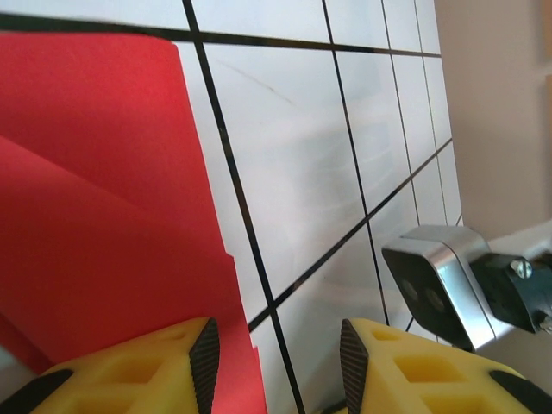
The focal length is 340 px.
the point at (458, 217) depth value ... 43.2 cm.
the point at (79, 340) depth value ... 7.8 cm.
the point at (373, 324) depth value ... 8.4 cm.
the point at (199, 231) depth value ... 10.6 cm.
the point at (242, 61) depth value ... 12.8 cm.
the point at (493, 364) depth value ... 6.6 cm.
